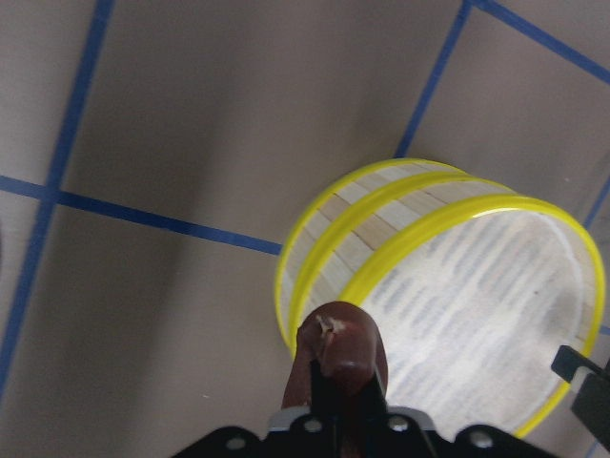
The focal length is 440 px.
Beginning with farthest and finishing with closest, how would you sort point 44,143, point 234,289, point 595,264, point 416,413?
point 234,289 → point 595,264 → point 44,143 → point 416,413

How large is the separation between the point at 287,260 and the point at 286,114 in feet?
0.383

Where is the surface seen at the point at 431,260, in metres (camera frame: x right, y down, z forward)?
(0.088, 0.024, 0.318)

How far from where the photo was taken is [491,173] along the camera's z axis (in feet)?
1.430

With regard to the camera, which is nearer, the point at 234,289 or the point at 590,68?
the point at 234,289

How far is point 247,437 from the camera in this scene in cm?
10.8

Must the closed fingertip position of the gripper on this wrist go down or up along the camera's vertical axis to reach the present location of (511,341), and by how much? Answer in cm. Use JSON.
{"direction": "down", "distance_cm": 2.7}

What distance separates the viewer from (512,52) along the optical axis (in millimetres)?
392

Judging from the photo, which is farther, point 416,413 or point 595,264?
point 595,264

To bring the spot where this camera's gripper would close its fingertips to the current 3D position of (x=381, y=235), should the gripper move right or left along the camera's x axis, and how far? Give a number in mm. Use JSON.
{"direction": "right", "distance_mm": 33}

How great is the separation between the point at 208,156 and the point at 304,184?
3.17 inches

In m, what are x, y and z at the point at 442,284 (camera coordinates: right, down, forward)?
(0.099, 0.042, 0.326)

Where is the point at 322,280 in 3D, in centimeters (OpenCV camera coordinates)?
(0.9, 3.4, 28.7)

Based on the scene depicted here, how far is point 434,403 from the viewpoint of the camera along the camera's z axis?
1.107 feet

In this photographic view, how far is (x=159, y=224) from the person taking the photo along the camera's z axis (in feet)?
1.062

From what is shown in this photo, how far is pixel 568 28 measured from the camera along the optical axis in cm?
40.8

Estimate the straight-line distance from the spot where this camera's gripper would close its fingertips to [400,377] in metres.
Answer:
0.195

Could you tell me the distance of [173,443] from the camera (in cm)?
40.4

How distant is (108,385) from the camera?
35.6cm

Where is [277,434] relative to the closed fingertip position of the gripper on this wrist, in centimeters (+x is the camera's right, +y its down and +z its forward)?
(-2.0, -0.5, -4.7)

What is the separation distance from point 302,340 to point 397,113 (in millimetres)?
264

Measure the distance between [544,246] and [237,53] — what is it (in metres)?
0.251

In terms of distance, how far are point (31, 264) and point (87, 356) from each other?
86 mm

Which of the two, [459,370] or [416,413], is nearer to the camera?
[416,413]

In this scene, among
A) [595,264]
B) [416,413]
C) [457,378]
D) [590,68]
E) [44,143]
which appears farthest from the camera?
[590,68]

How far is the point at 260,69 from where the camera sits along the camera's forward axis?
0.312m

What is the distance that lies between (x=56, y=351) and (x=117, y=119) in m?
0.180
